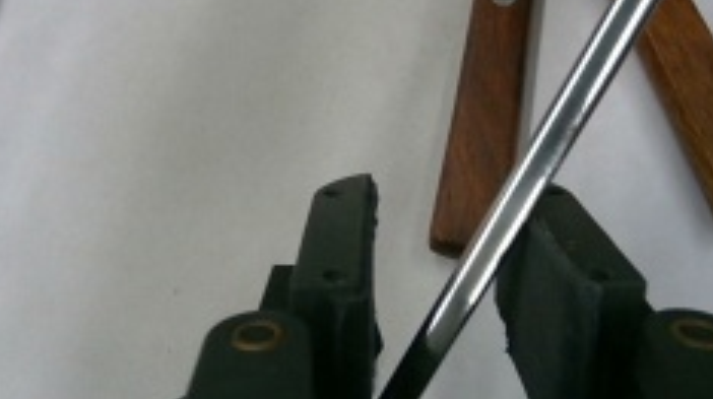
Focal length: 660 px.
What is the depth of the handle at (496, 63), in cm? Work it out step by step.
Physical size ≈ 1.3 cm
Opposite edges: (465, 57), (522, 68)
Size in pixels = sqrt((522 - 465)^2 + (68 - 57)^2) = 58 px
Distance from the camera = focal length * physical size / size in pixels = 660 * 1.3 / 58 = 14.8 cm
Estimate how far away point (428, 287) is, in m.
0.147
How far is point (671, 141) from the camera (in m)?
0.148
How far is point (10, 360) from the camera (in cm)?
15.8
